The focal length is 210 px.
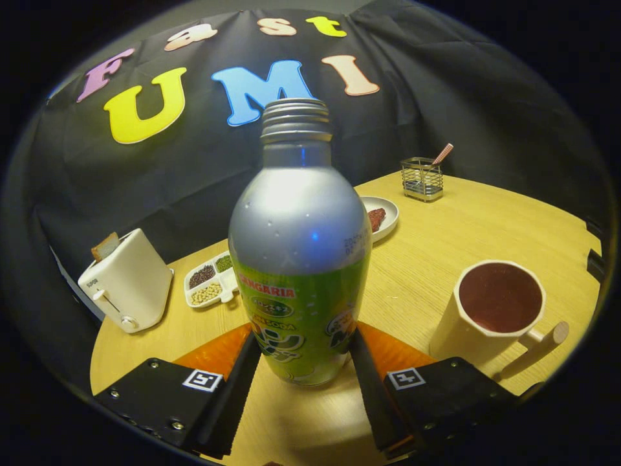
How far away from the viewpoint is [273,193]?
7.5 centimetres

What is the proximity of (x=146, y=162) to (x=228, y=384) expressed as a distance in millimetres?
662

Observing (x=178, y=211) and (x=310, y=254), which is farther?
(x=178, y=211)

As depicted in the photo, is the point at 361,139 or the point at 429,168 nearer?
the point at 429,168

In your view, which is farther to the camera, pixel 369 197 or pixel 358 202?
pixel 369 197

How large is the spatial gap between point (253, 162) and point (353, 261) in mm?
608

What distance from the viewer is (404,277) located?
255 millimetres

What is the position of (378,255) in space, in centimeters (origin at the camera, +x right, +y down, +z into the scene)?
(10.6, 3.9, 31.5)

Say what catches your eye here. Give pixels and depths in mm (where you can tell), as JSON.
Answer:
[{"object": "round wooden table", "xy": [442, 239], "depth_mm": 302}, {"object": "cream cup", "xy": [497, 307]}, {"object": "small plate", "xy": [383, 217], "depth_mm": 398}, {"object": "white toaster", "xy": [127, 281], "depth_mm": 226}, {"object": "orange coaster", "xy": [212, 355], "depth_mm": 88}, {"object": "wire holder", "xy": [422, 178]}]

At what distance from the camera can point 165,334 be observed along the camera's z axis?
23.8 centimetres

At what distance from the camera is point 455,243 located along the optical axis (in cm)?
28.4

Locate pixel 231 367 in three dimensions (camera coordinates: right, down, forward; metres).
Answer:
(-0.039, 0.076, 0.080)

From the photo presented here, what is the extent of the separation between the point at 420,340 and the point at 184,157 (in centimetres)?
69.0

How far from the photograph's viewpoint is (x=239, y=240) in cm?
7.8

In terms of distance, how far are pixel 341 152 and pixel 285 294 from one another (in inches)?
28.85

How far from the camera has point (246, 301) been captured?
0.092 meters

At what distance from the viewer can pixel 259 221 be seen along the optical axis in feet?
0.241

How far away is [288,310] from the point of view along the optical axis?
82 millimetres
